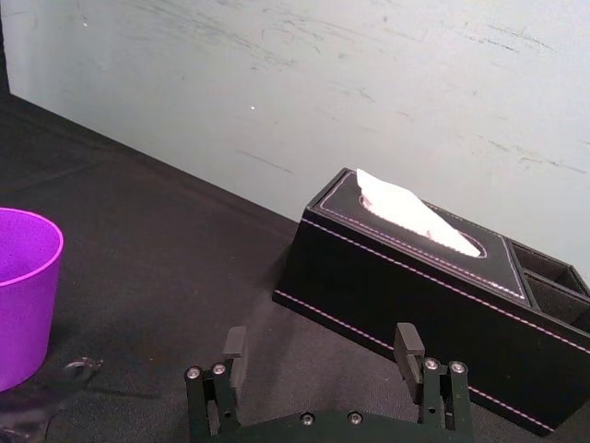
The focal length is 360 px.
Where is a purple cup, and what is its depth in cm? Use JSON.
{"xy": [31, 242], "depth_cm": 19.9}
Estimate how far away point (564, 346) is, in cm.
24.0
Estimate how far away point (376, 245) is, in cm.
26.0
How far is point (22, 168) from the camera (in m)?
0.364
